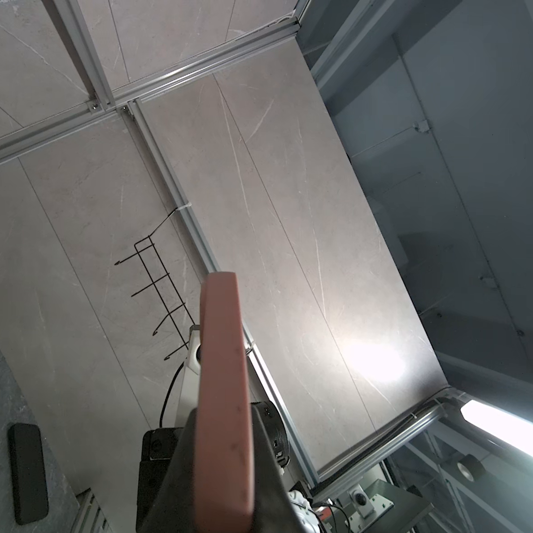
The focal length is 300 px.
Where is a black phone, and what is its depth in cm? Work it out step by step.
Position in the image: (25, 440)
Opposite edges: (11, 474), (44, 471)
Apparent size = √((44 - 11)² + (474 - 471)²) = 33 px
Actual size ≈ 6.0 cm
Distance = focal length × actual size / apparent size = 300 × 6.0 / 33 = 54.5 cm
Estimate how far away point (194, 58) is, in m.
0.737
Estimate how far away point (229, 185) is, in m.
0.775
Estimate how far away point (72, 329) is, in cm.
70.8
